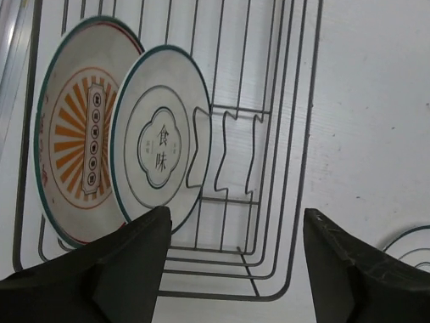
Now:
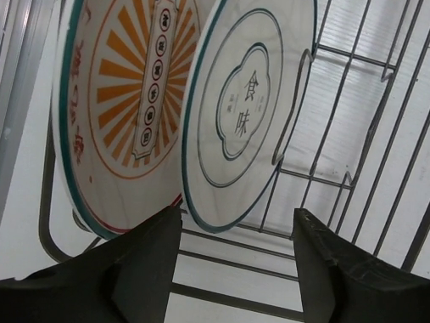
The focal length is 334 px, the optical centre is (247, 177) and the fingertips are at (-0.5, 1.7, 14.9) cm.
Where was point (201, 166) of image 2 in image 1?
[133, 193]
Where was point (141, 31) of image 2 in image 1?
[80, 107]
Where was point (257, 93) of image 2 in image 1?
[169, 140]
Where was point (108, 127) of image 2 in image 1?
[62, 169]
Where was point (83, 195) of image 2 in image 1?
[51, 211]
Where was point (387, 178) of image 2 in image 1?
[286, 192]
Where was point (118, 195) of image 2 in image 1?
[74, 218]
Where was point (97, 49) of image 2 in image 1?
[52, 119]
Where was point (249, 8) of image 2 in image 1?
[151, 85]
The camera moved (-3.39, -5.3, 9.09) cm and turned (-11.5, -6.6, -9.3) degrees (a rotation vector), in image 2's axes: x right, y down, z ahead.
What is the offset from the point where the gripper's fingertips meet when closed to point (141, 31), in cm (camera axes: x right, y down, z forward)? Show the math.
Same point in image 1: (80, 107)
Lens distortion: small
Without the rotation = (80, 107) rotated by (11.5, 6.6, 9.3) degrees = (135, 14)
Shift in y = 14 - 31 = -17 px
Pixels from centre = 14 - 177 = -163 px
Depth = (focal length * move down - pixels from centre * move ahead) / shift = (334 * (-5.3) - (-163) * 9.09) / (-17) = (-1770.2 - (-1481.67)) / (-17) = -288.53 / (-17) = 17.0 cm
Right of the camera = (x - centre x) * depth / focal length = (141 - 247) * 17.0 / 334 = -5.4 cm
Down from the camera = (y - centre y) * depth / focal length = (31 - 177) * 17.0 / 334 = -7.4 cm
Offset = (right, down, depth) - fingertips = (-5.4, -7.4, 17.0) - (-0.5, 1.7, 14.9) = (-4.9, -9.1, 2.1) cm
Would closing now pinch that exact spot? no
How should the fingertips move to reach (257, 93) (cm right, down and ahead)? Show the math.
Same point in image 1: (169, 140)
Lens distortion: small
Without the rotation = (169, 140) rotated by (11.5, 6.6, 9.3) degrees = (219, 62)
Shift in x = 219 - 257 = -38 px
Pixels from centre = 219 - 247 = -28 px
Depth = (focal length * move right - pixels from centre * move ahead) / shift = (334 * (-3.39) - (-28) * 9.09) / (-38) = (-1132.26 - (-254.52)) / (-38) = -877.74 / (-38) = 23.1 cm
Right of the camera = (x - centre x) * depth / focal length = (257 - 247) * 23.1 / 334 = 0.7 cm
Down from the camera = (y - centre y) * depth / focal length = (93 - 177) * 23.1 / 334 = -5.8 cm
Offset = (right, down, depth) - fingertips = (0.7, -5.8, 23.1) - (-0.5, 1.7, 14.9) = (1.2, -7.5, 8.2) cm
Would closing now pinch that exact spot? no
